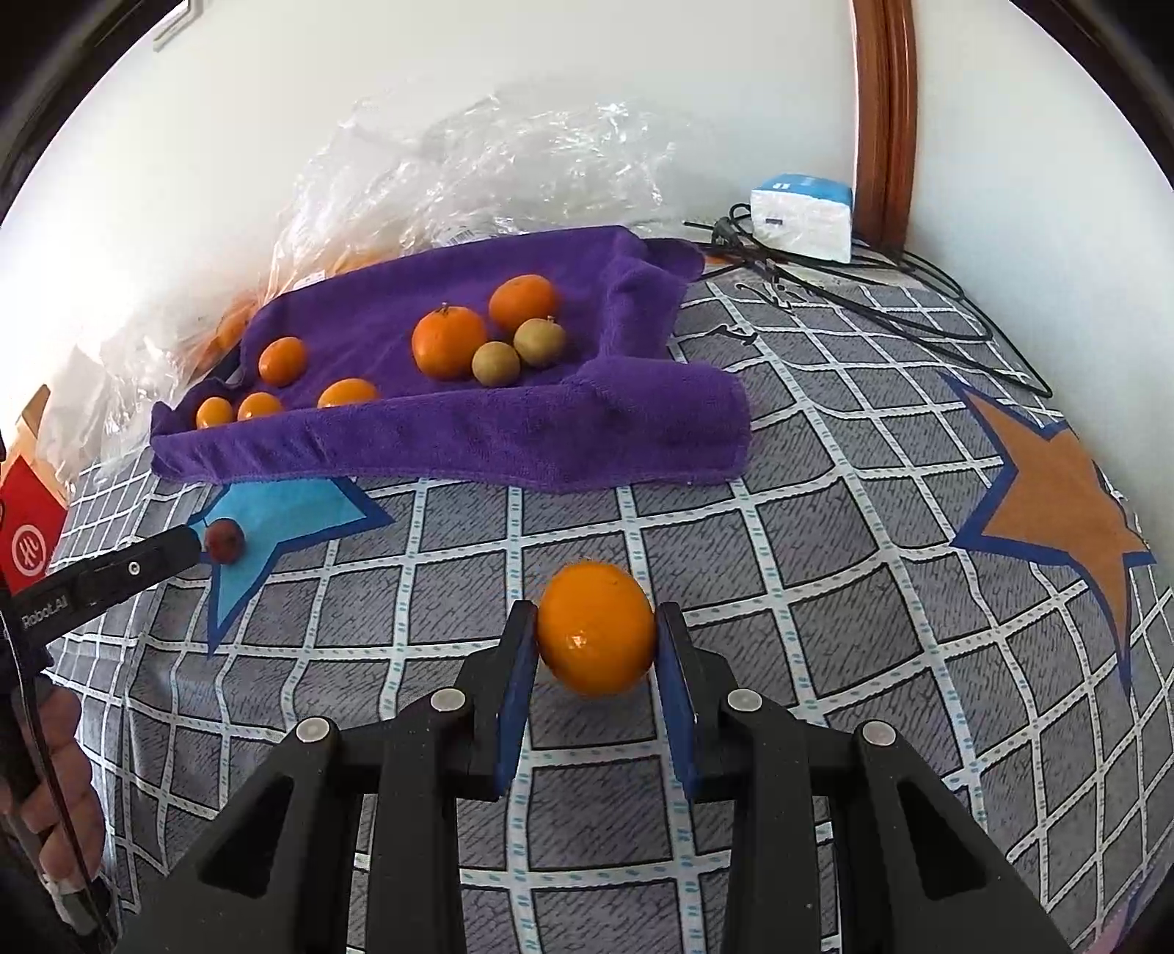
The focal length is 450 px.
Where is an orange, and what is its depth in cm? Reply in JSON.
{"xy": [596, 630], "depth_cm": 10.1}
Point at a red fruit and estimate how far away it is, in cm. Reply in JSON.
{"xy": [224, 541], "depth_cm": 16.6}
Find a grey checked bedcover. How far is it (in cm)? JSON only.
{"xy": [807, 514], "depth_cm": 14.9}
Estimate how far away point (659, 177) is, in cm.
33.4
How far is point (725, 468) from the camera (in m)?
0.166
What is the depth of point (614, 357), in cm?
16.4
